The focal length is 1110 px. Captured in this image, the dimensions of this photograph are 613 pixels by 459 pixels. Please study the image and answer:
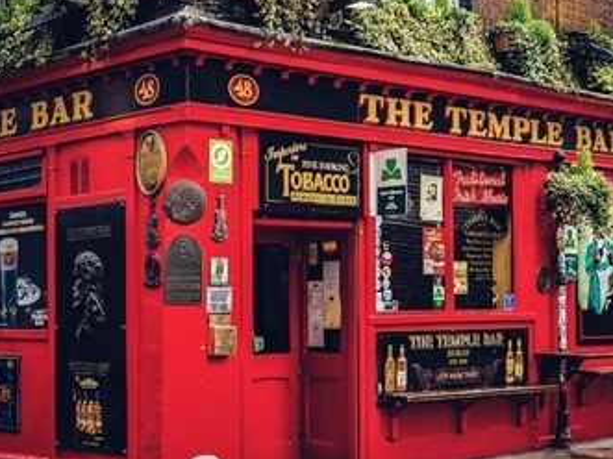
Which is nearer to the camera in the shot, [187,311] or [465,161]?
[187,311]

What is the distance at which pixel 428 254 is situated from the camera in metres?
12.0

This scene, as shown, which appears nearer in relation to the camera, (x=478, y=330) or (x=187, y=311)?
(x=187, y=311)

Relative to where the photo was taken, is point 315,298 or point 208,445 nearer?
point 208,445

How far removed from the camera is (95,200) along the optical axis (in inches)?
427

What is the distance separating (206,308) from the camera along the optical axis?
1012cm

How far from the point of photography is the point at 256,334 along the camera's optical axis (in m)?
11.7

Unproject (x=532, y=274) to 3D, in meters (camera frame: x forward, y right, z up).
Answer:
(13.00, 2.67, -0.54)

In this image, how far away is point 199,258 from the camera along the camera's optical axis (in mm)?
10041

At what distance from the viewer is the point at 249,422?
10.5 metres

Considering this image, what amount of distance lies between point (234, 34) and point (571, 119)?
17.4 feet

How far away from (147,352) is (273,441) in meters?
2.12

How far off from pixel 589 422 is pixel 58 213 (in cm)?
690

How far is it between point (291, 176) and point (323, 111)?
0.78 m

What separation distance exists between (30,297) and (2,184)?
4.42 ft

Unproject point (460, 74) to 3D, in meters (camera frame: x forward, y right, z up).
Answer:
(12.08, 1.69, 1.70)

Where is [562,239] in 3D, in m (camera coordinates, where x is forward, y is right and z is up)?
(13.08, 3.04, -0.12)

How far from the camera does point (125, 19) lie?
34.0 ft

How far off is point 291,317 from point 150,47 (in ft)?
11.3

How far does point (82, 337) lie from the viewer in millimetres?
10868

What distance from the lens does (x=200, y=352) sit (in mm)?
10082
